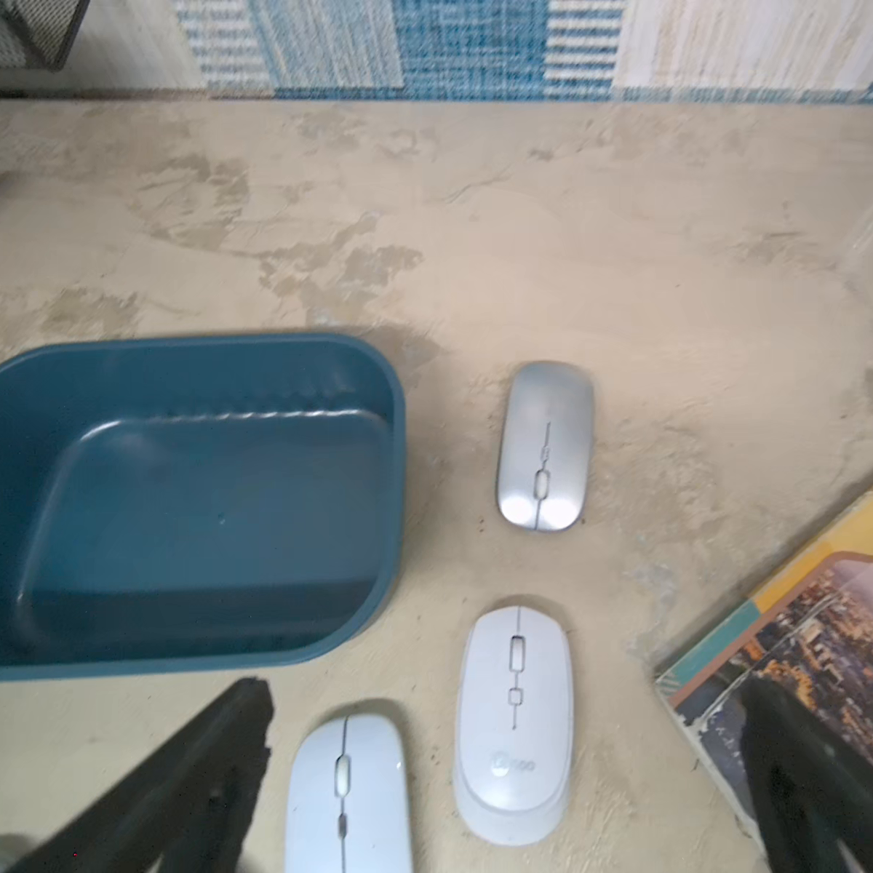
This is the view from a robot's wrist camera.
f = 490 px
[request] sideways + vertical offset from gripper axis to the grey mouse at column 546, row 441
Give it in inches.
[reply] 0.9in right and 2.1in down
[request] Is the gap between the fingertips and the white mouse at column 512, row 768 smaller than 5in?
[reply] no
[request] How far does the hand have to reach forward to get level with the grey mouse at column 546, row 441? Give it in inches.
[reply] 8.2in
